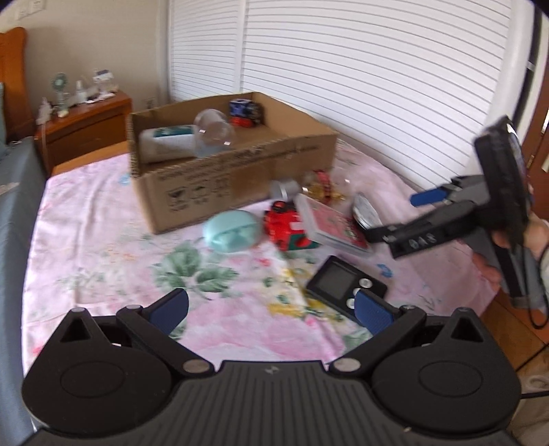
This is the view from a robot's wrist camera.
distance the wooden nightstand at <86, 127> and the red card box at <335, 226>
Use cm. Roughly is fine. The distance is about 113 cm.
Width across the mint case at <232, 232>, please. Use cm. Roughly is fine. Approximately 6 cm.
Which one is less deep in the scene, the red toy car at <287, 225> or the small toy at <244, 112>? The red toy car is closer.
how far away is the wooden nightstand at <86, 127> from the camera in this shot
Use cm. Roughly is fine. Its depth is about 82 cm.
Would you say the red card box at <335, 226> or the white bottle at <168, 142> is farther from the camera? The more distant is the white bottle.
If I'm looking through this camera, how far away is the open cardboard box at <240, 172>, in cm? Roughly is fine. The camera is 27 cm from the open cardboard box at <240, 172>.
